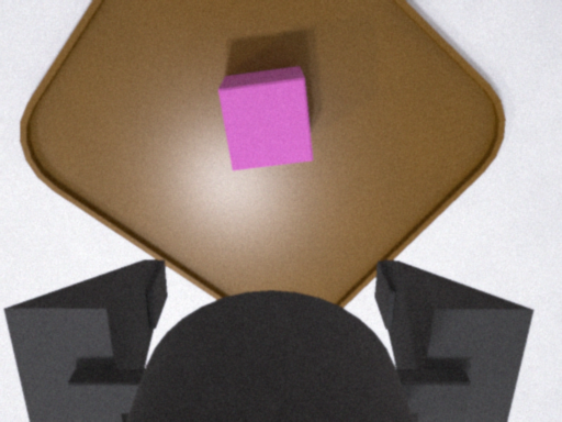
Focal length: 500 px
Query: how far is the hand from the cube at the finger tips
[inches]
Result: 7 in
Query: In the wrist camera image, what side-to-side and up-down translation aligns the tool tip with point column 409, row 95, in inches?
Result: 4 in to the right, then 1 in up
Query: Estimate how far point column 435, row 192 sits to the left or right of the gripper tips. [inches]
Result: 5 in to the right
